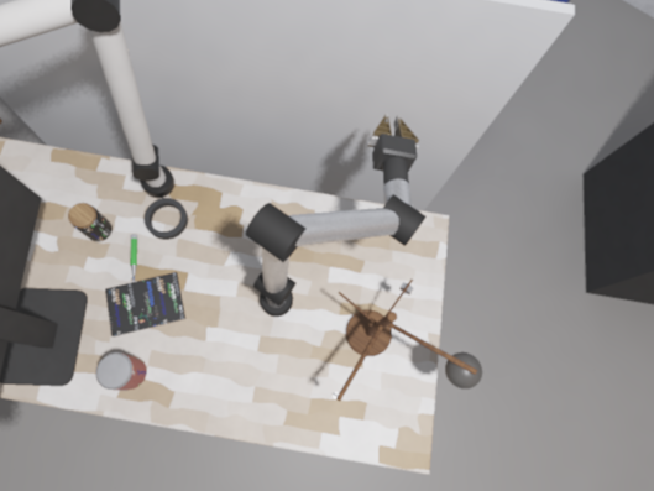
The picture puts the jar @ (89, 222) at a depth of 99 centimeters.
In the comparison between the can @ (120, 371) and pixel (177, 306), the closer to the camera is the can @ (120, 371).
From the viewpoint of this photo, pixel (261, 306) is 104 centimeters away.
Between pixel (30, 239) and pixel (15, 161), the more distant from the lens is pixel (15, 161).
Pixel (568, 224) appears at a camera distance of 210 centimeters.
